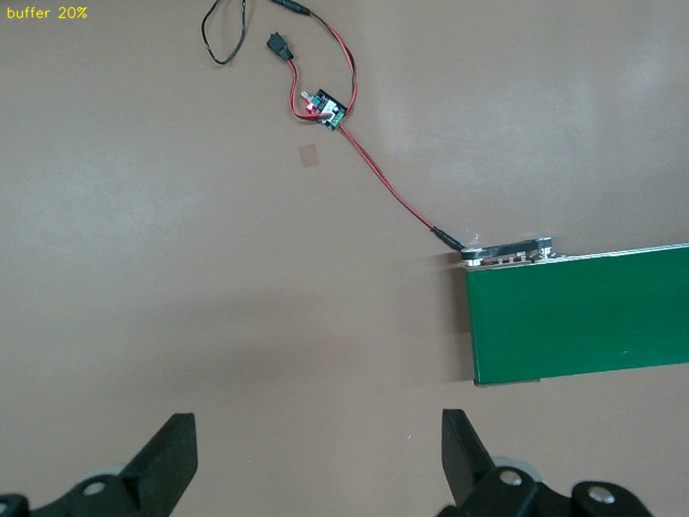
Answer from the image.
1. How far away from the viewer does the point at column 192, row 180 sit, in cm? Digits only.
59.3
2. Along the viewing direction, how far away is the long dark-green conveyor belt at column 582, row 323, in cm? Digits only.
51.8
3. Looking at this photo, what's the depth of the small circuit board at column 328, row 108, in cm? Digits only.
56.3
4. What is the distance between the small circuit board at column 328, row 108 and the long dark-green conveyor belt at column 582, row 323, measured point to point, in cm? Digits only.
43.0
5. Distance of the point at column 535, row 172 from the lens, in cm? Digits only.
56.7
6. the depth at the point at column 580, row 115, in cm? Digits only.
55.5
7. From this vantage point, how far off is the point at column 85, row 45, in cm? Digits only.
57.6
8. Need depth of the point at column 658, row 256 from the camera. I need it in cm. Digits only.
50.5
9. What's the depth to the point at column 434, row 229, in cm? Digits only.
58.2
